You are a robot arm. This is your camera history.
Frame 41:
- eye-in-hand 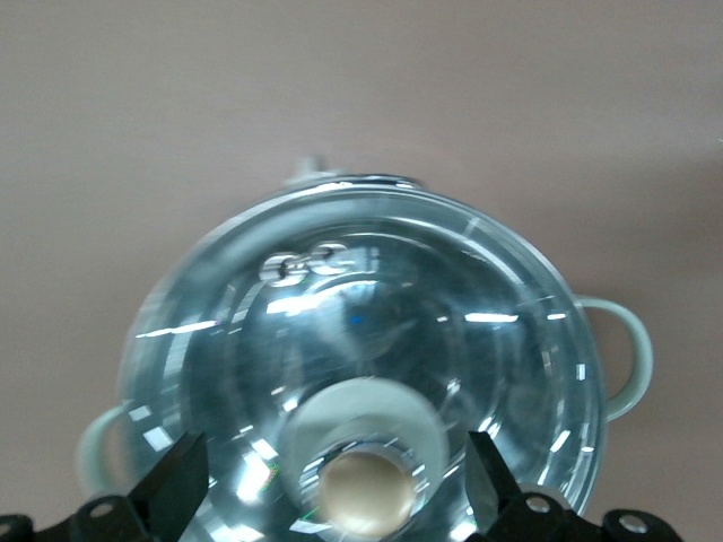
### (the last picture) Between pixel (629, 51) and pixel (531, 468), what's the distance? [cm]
approx. 30.9 cm

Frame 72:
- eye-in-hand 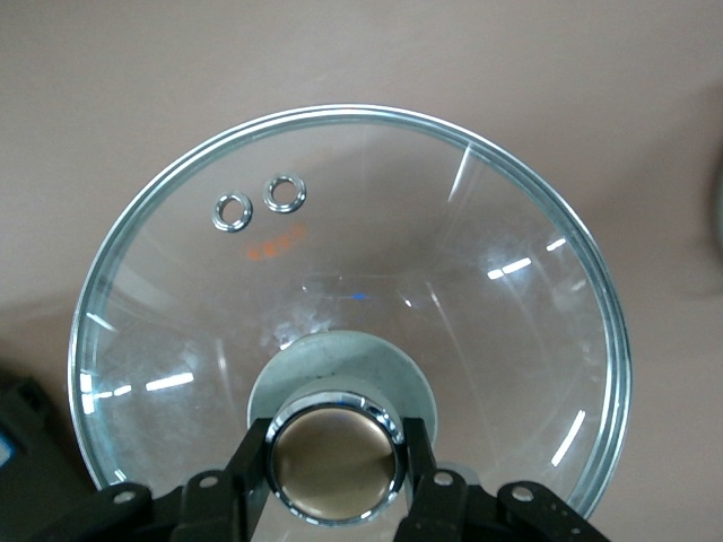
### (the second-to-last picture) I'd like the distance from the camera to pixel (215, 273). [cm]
approx. 22.4 cm

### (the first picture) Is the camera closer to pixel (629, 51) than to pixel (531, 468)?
no

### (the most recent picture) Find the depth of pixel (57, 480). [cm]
approx. 45.5 cm

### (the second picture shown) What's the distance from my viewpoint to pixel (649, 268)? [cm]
approx. 44.5 cm

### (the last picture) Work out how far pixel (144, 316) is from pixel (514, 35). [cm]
approx. 36.4 cm

